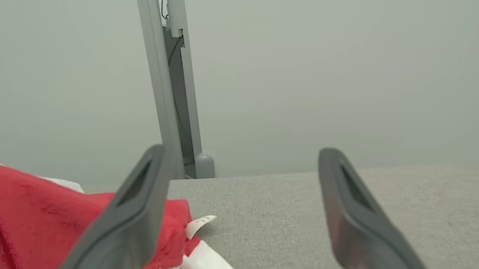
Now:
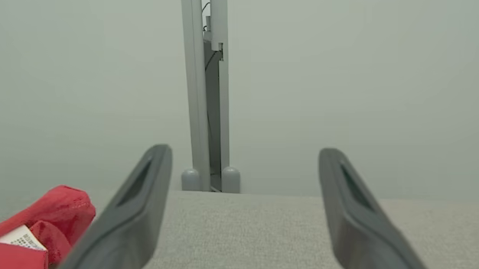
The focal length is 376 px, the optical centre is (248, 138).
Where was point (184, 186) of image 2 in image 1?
hidden
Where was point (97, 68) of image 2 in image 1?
[55, 65]
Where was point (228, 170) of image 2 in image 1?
[201, 157]
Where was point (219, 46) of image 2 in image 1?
[179, 33]
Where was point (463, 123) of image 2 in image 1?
[427, 90]
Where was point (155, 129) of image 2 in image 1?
[122, 123]
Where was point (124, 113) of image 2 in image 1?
[88, 109]
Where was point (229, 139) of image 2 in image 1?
[199, 126]
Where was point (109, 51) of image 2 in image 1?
[66, 46]
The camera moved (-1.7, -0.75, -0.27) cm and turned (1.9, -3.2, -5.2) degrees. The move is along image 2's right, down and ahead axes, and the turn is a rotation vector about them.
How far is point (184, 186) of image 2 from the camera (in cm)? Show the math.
In image 1: hidden, so can't triangulate
Estimated depth ≈ 78.7 cm
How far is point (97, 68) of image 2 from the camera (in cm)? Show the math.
In image 1: (55, 65)
Lens distortion: small
With the camera's turn undone = (55, 65) rotated by (-1.9, 3.2, 5.2) degrees = (88, 64)
Disparity in x = 88 - 97 = -9 px, too small to triangulate
Estimated depth ≈ 71.8 cm
